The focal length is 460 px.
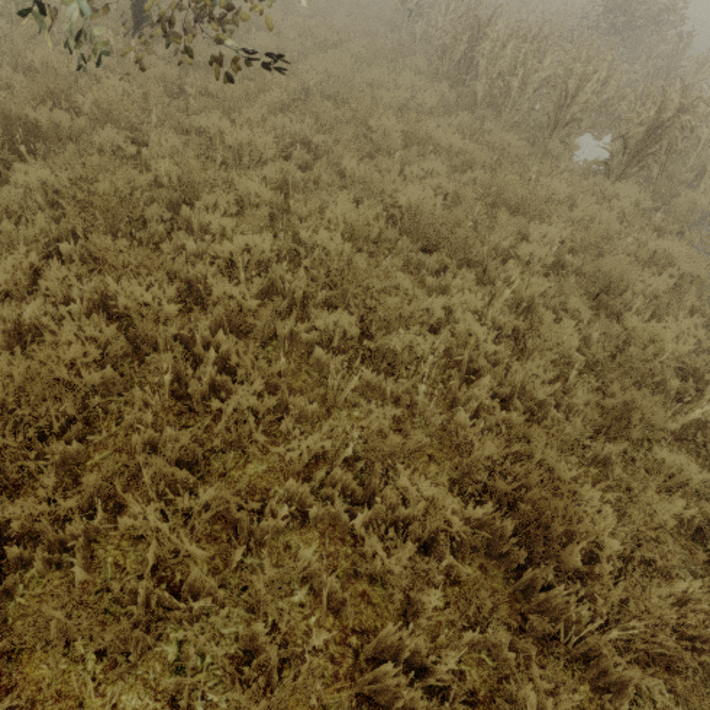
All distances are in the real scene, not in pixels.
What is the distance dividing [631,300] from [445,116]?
16.8 ft

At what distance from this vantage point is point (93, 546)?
2887 mm

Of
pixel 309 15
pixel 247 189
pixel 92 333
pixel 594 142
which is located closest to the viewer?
pixel 92 333

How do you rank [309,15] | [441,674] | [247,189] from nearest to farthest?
1. [441,674]
2. [247,189]
3. [309,15]

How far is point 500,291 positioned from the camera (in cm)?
516

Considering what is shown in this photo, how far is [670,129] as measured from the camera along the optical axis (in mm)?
7978

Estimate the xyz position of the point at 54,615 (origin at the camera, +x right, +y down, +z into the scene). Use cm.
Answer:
(-151, 129, 231)

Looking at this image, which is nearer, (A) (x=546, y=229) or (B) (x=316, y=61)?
(A) (x=546, y=229)

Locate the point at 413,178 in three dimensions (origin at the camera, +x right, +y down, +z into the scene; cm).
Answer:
(90, -277, 716)

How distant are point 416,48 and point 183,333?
1228 centimetres

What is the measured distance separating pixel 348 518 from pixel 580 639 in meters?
1.58

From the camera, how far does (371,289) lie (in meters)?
4.55

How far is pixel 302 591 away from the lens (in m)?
3.01

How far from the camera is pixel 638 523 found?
3477mm

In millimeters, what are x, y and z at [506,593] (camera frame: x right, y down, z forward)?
(1011, 1601, 3327)

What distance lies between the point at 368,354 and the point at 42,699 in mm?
3134

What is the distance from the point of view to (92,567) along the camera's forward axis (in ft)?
9.23

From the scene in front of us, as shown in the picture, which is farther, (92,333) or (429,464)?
(429,464)

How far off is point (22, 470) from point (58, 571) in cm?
79

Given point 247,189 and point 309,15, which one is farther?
point 309,15

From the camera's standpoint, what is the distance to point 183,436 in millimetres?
2914

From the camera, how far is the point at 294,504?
3.20 m

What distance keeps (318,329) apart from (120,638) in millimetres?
2907
